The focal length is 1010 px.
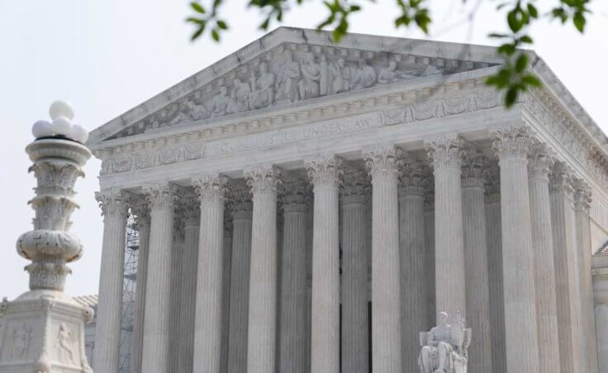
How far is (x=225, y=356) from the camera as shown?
48625 mm

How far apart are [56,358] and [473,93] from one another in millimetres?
26422

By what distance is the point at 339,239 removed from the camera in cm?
4844

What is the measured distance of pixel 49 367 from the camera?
16.7 m

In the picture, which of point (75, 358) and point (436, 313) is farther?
point (436, 313)

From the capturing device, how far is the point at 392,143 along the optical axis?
41312 millimetres

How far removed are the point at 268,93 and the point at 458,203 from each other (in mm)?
10601

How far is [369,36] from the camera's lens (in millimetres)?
42125

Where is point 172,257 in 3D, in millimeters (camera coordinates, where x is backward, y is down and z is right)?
(-49094, 3454, -6405)

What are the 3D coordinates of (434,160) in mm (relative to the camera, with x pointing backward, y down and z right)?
(-40344, -1023, 5231)

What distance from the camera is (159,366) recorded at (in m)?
44.6

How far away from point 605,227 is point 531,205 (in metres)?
10.8

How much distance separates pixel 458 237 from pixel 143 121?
17263mm

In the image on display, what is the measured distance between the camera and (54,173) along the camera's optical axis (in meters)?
18.0

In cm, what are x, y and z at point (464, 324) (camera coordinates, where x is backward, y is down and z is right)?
(-3841, 525, 611)

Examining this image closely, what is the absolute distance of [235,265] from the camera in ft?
160

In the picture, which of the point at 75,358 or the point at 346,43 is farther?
the point at 346,43

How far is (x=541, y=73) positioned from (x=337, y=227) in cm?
1046

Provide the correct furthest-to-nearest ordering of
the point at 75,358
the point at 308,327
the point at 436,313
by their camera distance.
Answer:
the point at 308,327
the point at 436,313
the point at 75,358

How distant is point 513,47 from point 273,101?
36.1 metres

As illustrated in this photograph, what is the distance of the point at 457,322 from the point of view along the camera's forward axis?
36219 mm

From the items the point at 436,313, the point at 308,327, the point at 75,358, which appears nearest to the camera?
the point at 75,358
